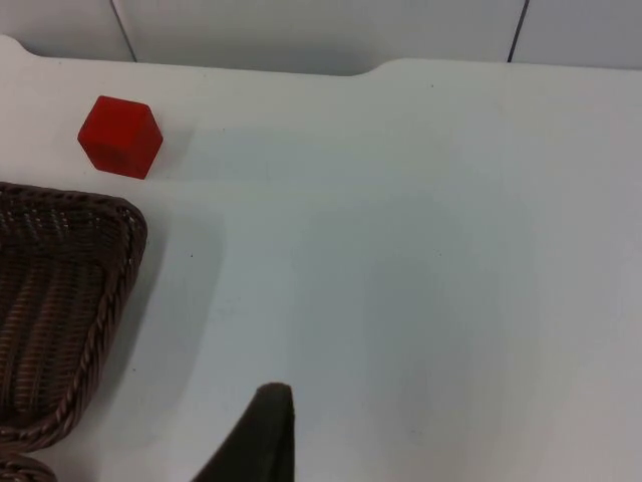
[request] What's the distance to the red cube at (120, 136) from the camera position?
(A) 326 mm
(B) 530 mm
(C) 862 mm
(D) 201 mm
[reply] (B)
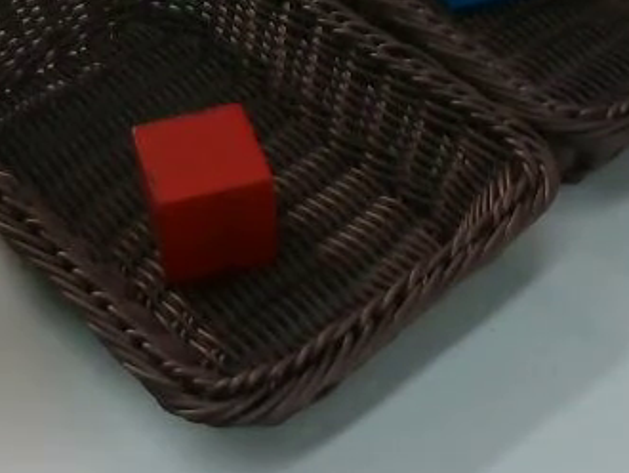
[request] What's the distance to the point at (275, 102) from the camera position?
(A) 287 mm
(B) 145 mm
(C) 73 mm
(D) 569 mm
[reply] (D)
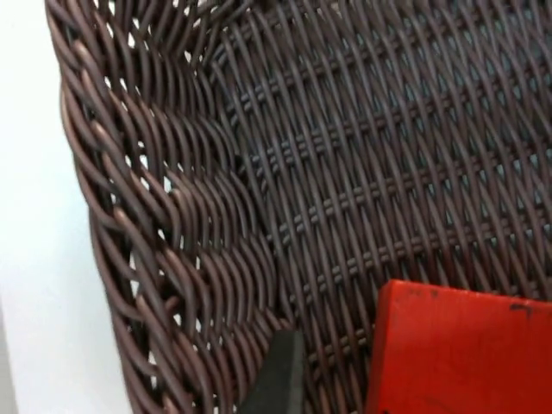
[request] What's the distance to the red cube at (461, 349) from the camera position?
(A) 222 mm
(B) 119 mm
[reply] (B)
